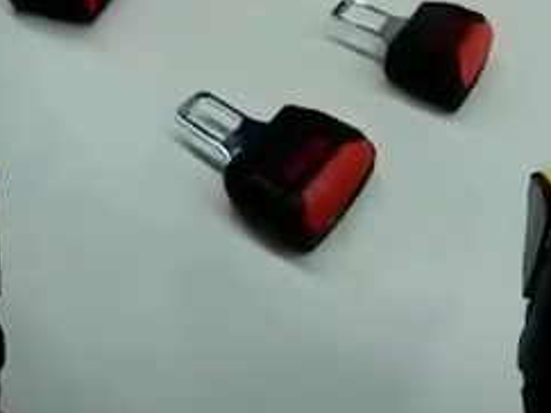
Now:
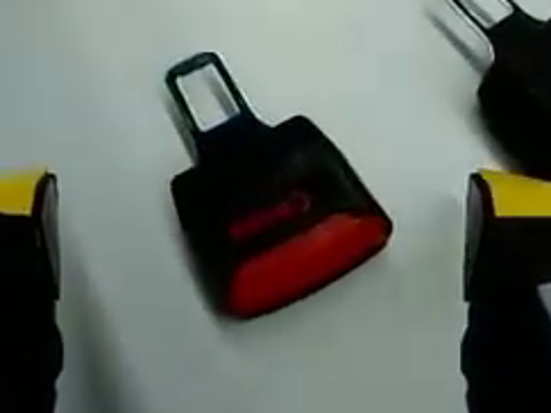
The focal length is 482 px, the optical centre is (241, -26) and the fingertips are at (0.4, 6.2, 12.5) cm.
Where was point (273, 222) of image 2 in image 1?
[311, 161]
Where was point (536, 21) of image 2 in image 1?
[404, 18]
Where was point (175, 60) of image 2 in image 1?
[178, 104]
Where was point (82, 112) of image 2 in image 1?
[107, 166]
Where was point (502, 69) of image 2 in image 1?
[394, 49]
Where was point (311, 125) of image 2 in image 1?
[298, 108]
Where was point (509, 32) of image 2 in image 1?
[391, 30]
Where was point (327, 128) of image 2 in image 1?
[307, 105]
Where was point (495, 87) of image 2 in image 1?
[394, 57]
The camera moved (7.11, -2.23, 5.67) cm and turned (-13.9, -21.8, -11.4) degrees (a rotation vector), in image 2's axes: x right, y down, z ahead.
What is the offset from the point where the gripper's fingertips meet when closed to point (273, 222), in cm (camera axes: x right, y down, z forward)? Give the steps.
Same point in image 1: (311, 161)
Lens distortion: large, but it mostly cancels out here
With the camera's turn undone = (311, 161) rotated by (13.9, 21.8, 11.4) degrees = (475, 79)
Shift in x = 475 − 273 = 202 px
Pixels from centre = 475 − 241 = 234 px
Depth = (focal length × move right − pixels from centre × move ahead) ÷ shift = (482 × 7.11 − 234 × 5.67) ÷ 202 = (3427.02 − 1326.78) ÷ 202 = 2100.24 ÷ 202 = 10.4 cm
Right of the camera ≈ 0.7 cm
Down from the camera ≈ 5.9 cm
From the fingertips = (right, down, depth) − fingertips = (0.7, 5.9, 10.4) − (0.4, 6.2, 12.5) = (0.3, -0.3, -2.1) cm
Would closing now pinch that exact spot? yes
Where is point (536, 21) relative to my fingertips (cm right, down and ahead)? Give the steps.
Same point in image 1: (404, 18)
Lens distortion: too large to triangulate
Estimated depth ≈ 14.5 cm
Right of the camera ≈ 10.3 cm
Down from the camera ≈ 1.6 cm
From the fingertips = (right, down, depth) − fingertips = (10.3, 1.6, 14.5) − (0.4, 6.2, 12.5) = (9.9, -4.6, 2.0) cm
Would closing now pinch that exact spot? no
